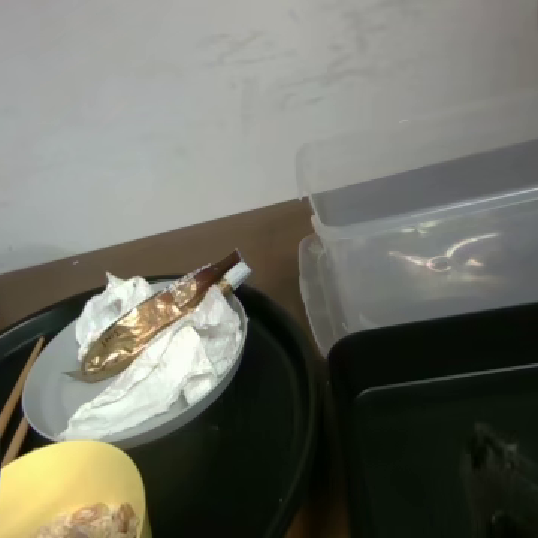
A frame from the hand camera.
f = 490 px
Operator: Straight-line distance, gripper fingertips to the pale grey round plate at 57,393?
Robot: Roughly 33.7 centimetres.
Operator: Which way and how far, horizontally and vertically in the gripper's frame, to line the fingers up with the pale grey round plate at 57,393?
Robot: Left by 14.0 centimetres and down by 18.7 centimetres.
